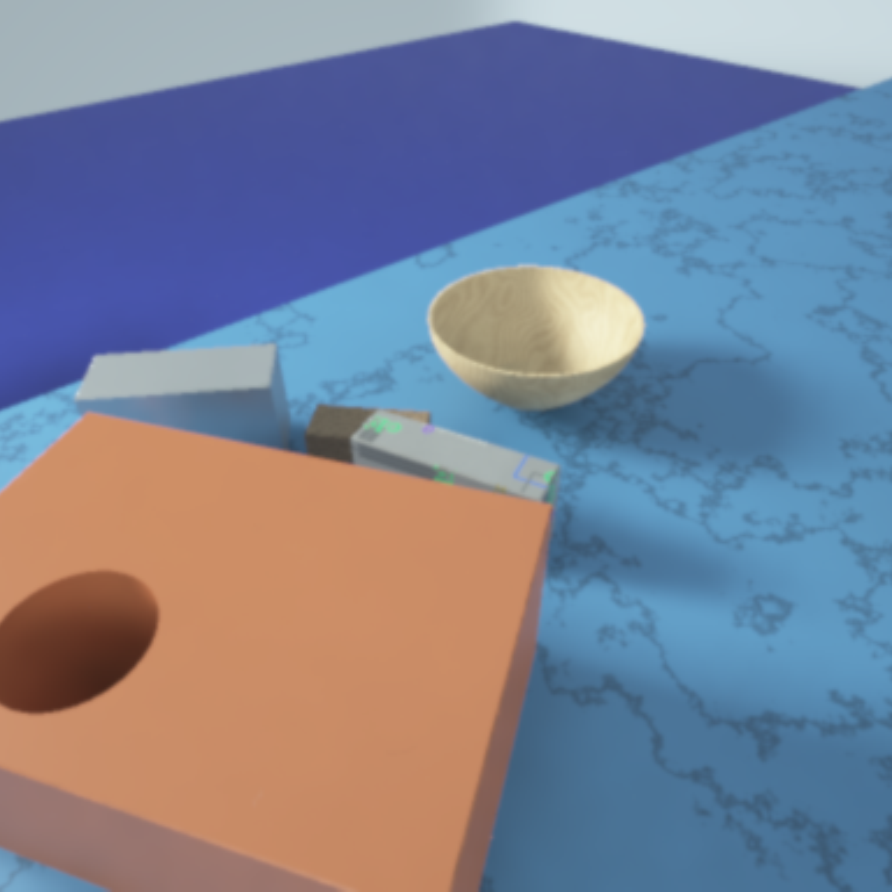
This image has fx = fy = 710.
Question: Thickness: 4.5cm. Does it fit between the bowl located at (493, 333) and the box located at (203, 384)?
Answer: yes

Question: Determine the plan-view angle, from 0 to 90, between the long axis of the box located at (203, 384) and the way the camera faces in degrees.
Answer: 85

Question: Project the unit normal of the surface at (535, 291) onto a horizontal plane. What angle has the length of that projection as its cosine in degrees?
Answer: 26

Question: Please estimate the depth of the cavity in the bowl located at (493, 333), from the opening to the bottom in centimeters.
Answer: 3.9

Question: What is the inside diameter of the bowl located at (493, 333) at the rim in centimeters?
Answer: 9.6

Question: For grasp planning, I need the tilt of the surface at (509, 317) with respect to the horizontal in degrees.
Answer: 51

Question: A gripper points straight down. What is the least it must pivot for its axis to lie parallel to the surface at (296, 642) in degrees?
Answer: 90

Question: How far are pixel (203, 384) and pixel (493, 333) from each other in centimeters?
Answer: 15.1

